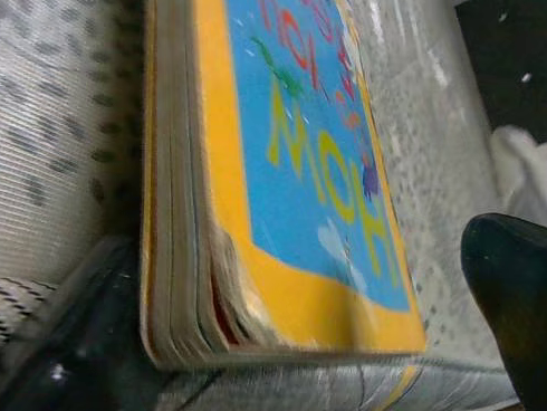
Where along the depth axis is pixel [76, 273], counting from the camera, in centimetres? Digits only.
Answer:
7.5
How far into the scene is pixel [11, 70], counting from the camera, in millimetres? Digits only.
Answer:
95
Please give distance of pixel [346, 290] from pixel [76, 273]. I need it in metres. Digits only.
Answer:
0.071
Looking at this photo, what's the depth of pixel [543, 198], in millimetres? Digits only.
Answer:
999
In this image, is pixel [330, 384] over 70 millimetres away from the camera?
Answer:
yes
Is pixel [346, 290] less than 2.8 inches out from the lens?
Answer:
no
